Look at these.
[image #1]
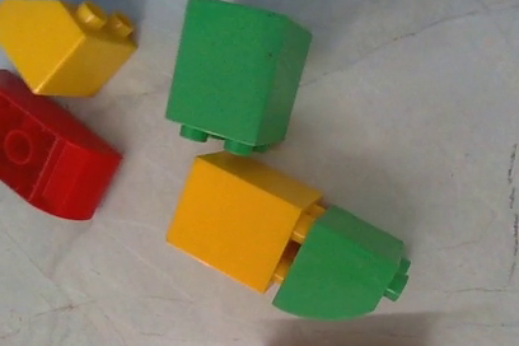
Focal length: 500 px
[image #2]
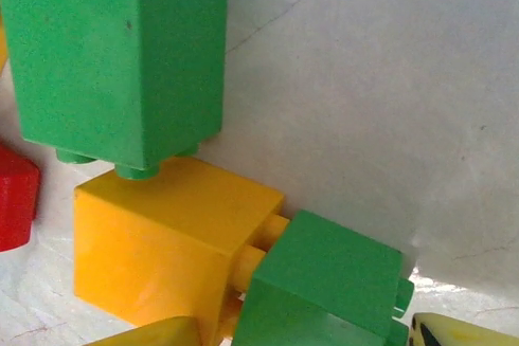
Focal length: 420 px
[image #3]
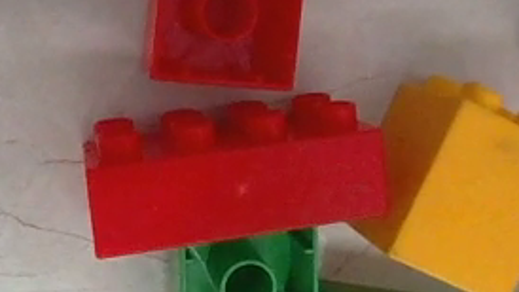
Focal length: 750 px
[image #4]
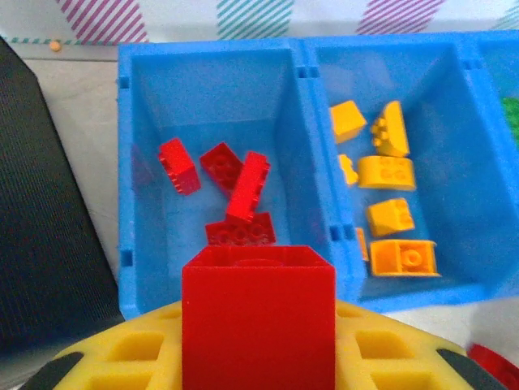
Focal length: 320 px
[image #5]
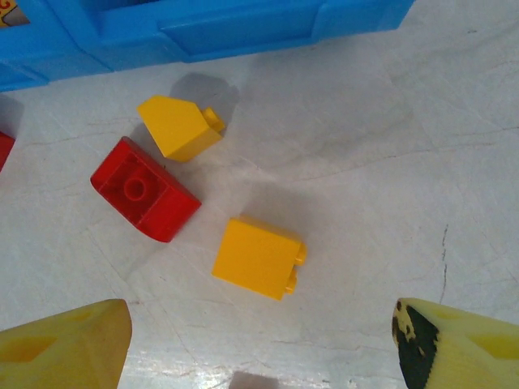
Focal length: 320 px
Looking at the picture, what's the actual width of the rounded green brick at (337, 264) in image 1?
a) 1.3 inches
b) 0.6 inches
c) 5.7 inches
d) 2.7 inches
a)
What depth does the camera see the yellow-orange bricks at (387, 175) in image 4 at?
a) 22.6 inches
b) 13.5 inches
b)
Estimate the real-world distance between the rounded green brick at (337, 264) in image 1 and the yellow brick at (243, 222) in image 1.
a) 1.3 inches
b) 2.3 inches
a)
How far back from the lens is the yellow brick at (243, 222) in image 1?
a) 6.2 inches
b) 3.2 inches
a)
